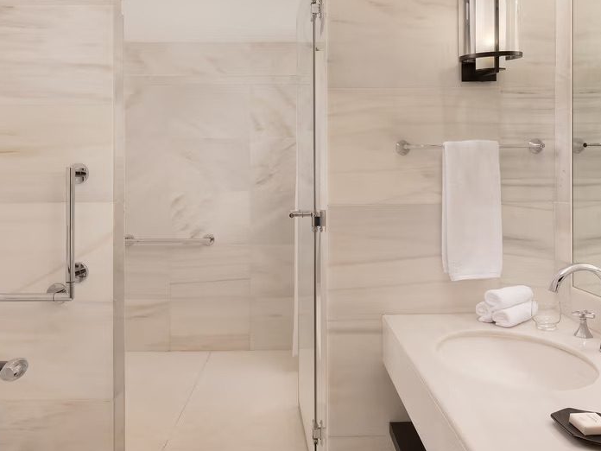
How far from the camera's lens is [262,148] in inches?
153

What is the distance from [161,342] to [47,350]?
6.11 ft

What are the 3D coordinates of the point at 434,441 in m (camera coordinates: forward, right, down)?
(1.12, 0.28, 0.45)

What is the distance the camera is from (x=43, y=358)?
2194mm

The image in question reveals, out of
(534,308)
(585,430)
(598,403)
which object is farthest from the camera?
(534,308)

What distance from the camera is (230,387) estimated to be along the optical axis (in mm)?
3313

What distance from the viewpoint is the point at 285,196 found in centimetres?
390

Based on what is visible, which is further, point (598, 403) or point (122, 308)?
point (122, 308)

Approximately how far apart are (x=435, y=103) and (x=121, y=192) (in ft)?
4.31

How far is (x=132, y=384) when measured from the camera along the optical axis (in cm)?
341

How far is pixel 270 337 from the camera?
3.99 meters

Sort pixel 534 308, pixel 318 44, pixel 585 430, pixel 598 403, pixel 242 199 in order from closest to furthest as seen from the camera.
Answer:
pixel 585 430 < pixel 598 403 < pixel 534 308 < pixel 318 44 < pixel 242 199

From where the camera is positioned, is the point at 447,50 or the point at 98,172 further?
the point at 98,172

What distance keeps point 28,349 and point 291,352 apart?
2093 mm

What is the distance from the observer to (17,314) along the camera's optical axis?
7.18ft

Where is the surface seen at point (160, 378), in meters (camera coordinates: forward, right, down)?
(3.50, -0.90, 0.98)

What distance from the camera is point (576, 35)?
1619 millimetres

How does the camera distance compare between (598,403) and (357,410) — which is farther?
(357,410)

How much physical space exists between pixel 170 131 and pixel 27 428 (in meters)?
2.27

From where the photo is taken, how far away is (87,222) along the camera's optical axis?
84.9 inches

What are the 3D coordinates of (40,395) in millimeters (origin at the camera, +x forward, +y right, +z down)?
(2200, -1042, 679)

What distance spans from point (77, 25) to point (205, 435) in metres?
1.97

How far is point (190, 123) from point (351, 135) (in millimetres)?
2396
